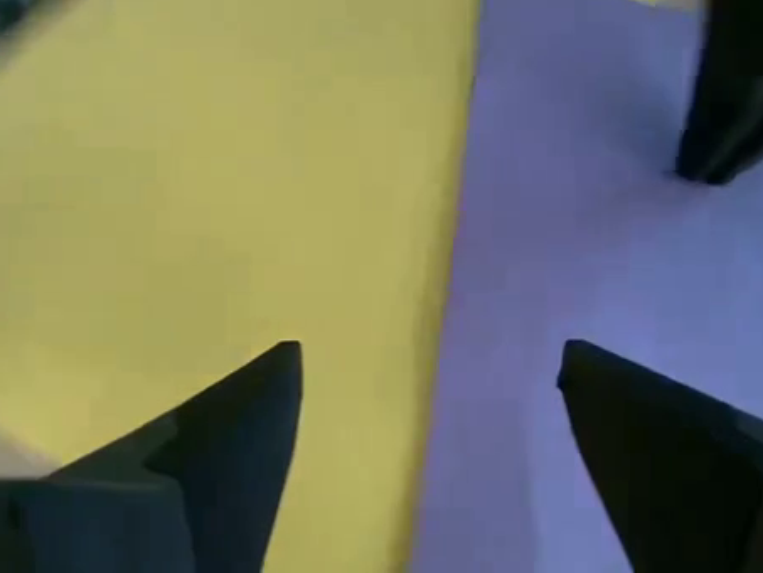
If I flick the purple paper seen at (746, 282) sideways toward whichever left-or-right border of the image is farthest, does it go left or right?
left
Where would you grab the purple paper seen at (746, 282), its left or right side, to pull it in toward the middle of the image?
left
